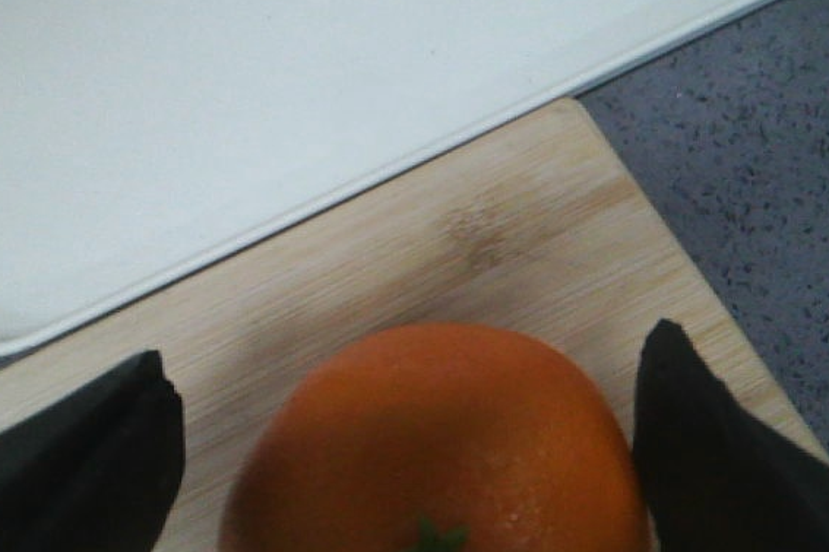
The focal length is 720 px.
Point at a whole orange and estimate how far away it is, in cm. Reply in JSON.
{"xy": [439, 488], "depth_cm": 10.5}
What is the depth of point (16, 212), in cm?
20.3
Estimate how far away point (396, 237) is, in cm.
18.2
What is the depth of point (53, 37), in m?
0.22
